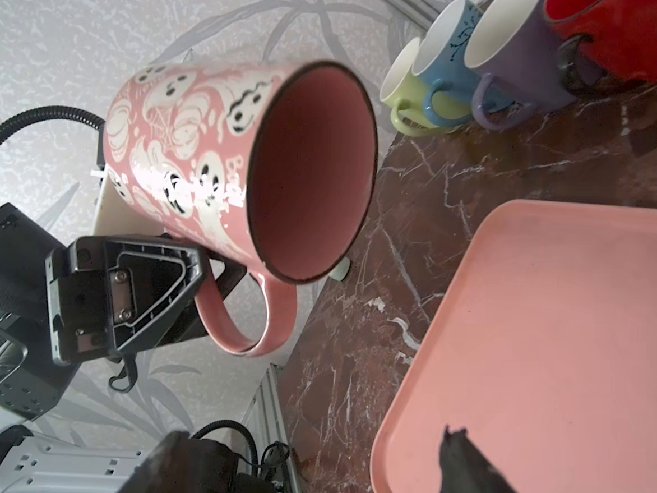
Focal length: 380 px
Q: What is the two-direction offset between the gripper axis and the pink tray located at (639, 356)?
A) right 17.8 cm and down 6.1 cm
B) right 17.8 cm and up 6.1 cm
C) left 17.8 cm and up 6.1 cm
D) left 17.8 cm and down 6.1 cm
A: A
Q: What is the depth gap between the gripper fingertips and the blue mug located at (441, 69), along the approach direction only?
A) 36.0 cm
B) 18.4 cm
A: A
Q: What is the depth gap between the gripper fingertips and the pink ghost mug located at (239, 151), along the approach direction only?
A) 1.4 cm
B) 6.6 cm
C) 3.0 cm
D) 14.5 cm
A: B
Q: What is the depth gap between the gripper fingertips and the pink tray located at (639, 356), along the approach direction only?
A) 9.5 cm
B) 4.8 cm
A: A
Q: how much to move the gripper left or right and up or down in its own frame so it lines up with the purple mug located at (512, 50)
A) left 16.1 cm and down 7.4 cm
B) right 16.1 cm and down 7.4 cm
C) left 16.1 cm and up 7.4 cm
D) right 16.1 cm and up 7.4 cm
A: D
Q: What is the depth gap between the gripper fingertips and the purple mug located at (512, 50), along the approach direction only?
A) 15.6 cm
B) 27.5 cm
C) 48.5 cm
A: B
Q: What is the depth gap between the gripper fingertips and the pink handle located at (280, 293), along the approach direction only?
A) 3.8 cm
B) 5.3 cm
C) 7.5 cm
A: C
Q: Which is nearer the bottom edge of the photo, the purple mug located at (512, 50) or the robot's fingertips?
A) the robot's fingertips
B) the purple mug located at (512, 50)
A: A
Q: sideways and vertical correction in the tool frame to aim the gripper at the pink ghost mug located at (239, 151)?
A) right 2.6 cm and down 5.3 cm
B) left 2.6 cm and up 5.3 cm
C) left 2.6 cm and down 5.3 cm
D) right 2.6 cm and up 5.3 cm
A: B
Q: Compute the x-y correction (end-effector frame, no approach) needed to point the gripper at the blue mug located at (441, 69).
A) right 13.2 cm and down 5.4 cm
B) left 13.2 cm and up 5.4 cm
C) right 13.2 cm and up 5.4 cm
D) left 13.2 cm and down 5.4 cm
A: C
